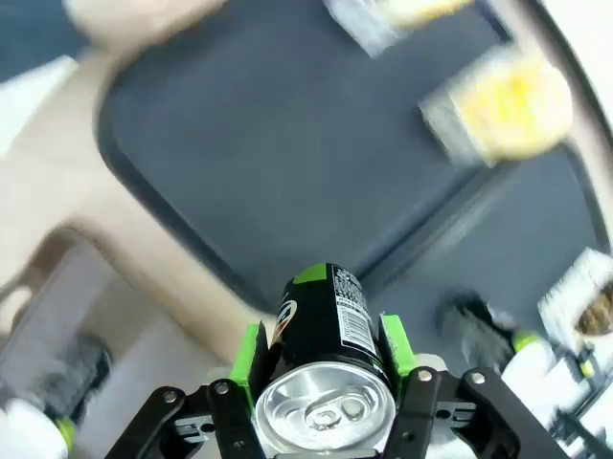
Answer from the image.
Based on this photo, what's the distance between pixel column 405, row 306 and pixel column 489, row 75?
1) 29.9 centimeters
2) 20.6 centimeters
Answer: 2)
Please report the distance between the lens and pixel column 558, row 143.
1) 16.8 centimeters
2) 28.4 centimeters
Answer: 2)
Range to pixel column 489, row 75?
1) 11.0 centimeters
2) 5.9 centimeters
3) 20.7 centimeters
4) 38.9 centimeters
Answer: 3)
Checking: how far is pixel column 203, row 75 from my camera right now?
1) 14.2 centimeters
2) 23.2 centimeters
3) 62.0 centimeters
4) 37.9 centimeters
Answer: 2)
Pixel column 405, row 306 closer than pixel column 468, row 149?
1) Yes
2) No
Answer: 2)
